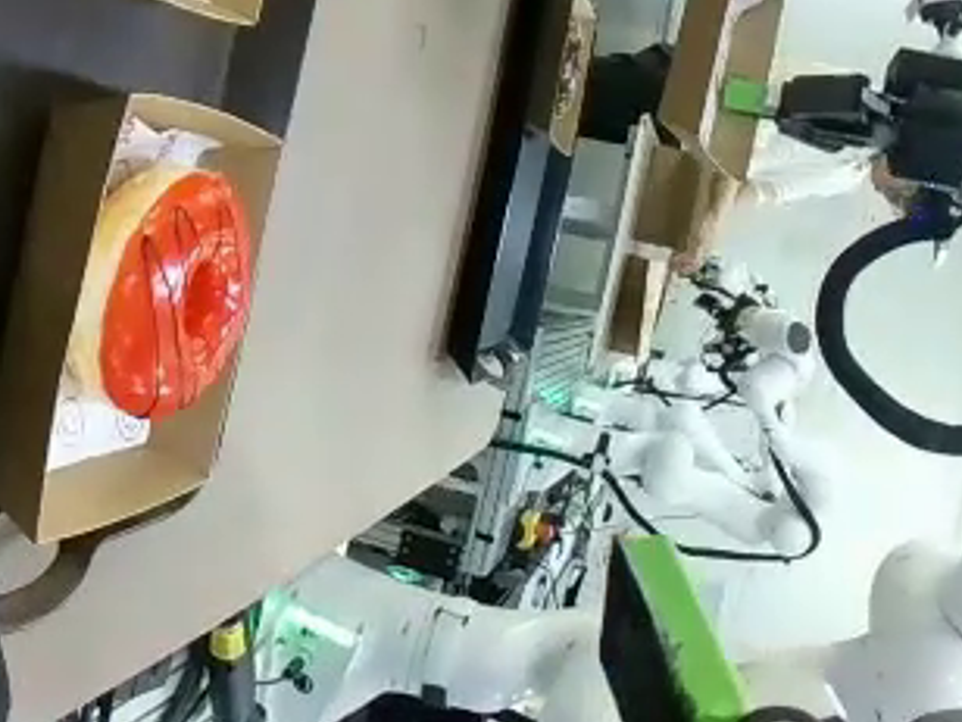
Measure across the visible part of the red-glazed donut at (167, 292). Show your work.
Real size: about 9.0 cm
Edge pixels: (139, 413), (193, 169)
Size in the image = sqrt((193 - 139)^2 + (413 - 169)^2) = 250 px
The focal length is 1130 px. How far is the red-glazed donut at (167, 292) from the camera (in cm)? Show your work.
Depth = focal length * real size / size in the image = 1130 * 9.0 / 250 = 40.7 cm
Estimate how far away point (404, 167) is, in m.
0.77
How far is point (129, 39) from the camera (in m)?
0.40
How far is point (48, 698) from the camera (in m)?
0.44
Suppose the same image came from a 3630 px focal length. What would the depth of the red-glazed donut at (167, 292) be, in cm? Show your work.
Depth = focal length * real size / size in the image = 3630 * 9.0 / 250 = 130.7 cm
